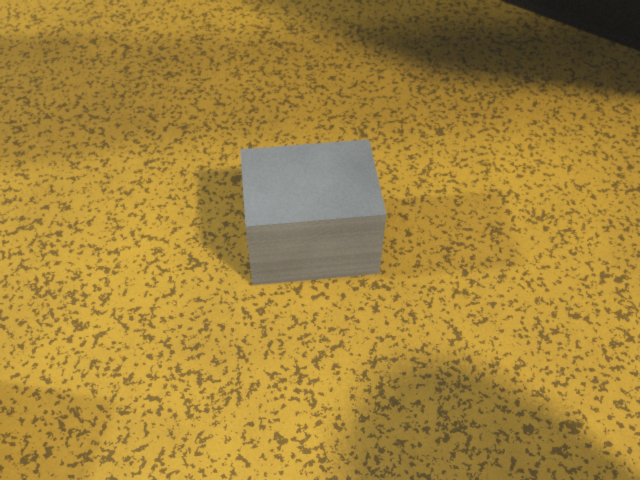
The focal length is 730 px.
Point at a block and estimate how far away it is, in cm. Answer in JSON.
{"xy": [312, 211], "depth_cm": 23.3}
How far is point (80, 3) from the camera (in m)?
0.360
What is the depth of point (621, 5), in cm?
31.1
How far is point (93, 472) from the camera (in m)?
0.212
